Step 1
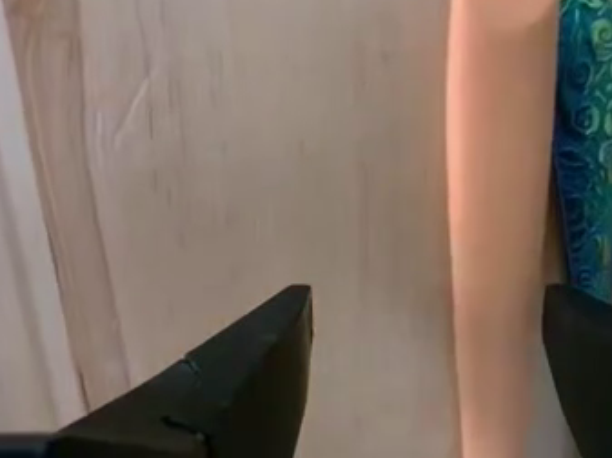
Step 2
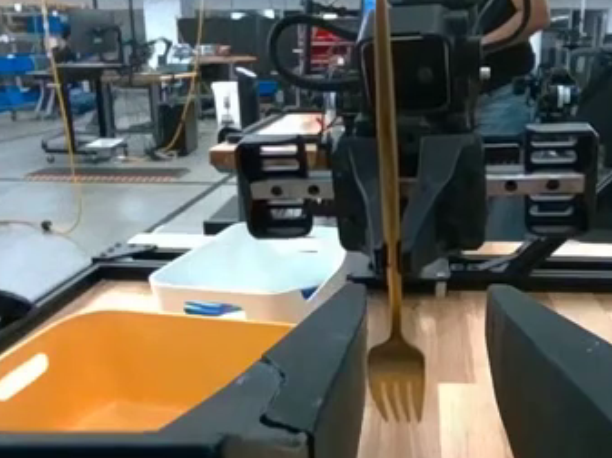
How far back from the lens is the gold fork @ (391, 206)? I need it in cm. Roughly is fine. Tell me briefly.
Close to 23 cm.

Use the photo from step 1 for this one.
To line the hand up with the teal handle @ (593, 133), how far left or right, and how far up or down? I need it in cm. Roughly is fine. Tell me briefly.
Translate 3 cm right and 3 cm up.

